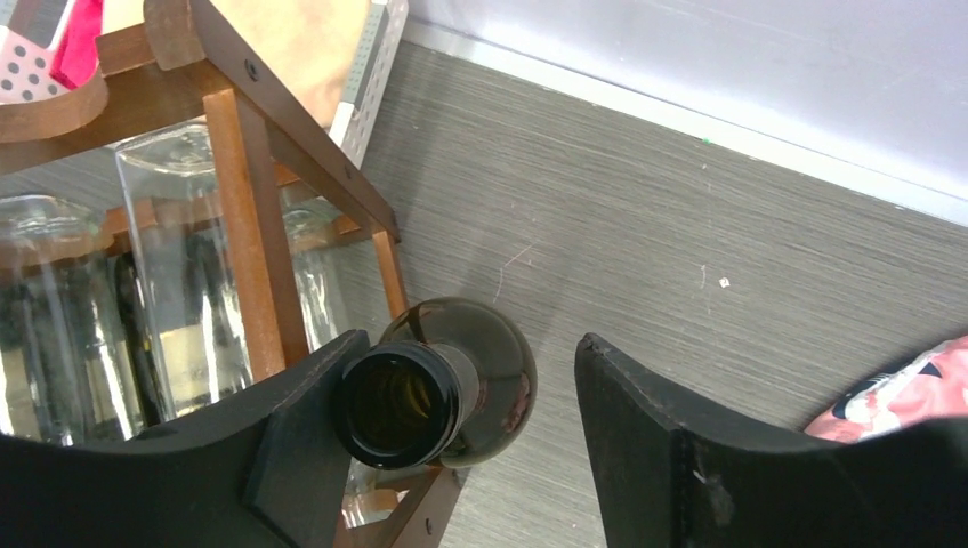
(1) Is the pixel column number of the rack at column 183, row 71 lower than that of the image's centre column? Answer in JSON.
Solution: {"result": "yes"}
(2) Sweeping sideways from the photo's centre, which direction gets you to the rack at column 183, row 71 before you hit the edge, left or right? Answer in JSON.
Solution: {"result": "left"}
